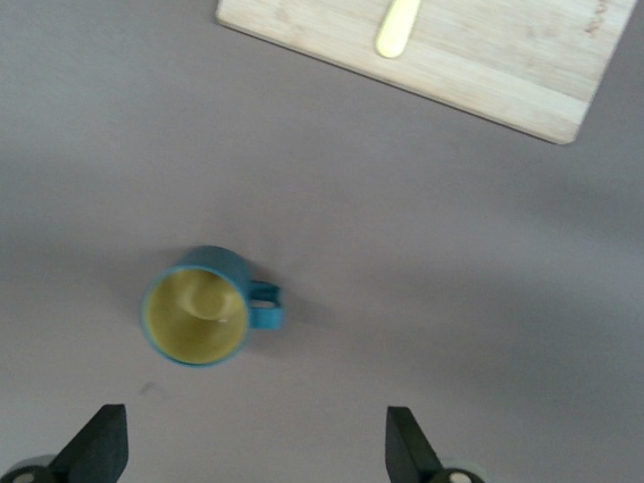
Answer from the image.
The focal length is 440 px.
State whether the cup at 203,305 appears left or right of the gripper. left
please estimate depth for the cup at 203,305 16.1 in
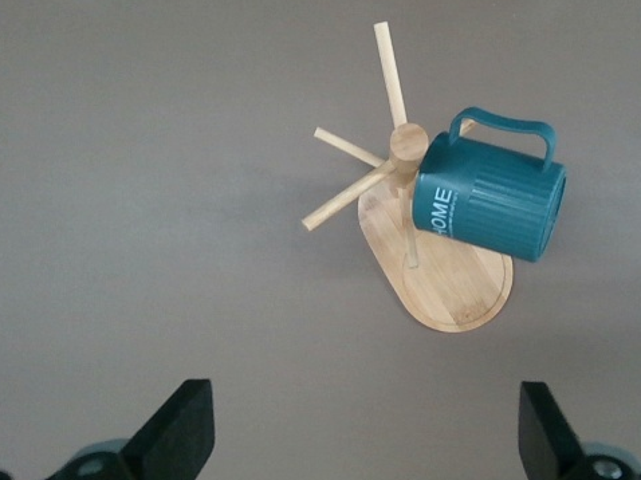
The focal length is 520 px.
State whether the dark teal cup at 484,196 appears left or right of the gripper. right
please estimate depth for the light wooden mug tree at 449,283 23.7 in
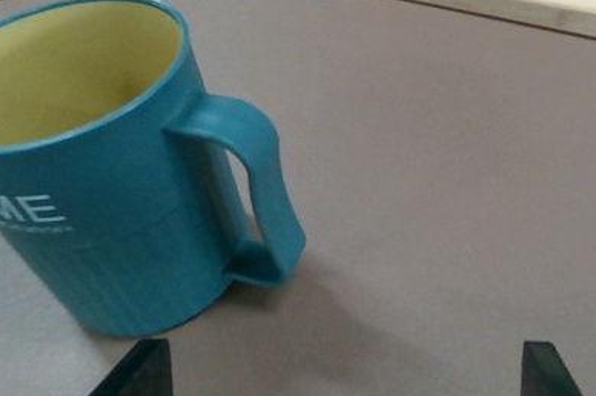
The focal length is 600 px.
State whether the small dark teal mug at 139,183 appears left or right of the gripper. left
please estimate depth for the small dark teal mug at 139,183 6.8 in
